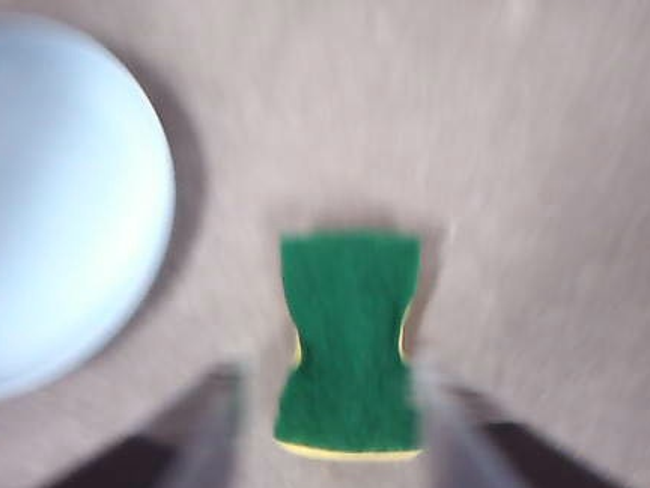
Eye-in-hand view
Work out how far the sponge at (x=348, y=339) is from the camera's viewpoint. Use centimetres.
About 31.0 centimetres.
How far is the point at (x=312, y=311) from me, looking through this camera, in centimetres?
About 31.7 centimetres.
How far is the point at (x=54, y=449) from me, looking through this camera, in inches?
About 13.6 inches.
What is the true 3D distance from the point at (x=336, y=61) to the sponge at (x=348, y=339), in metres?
About 0.167 metres.
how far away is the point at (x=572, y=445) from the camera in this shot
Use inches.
About 12.6 inches.
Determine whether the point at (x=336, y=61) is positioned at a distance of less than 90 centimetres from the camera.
Yes.
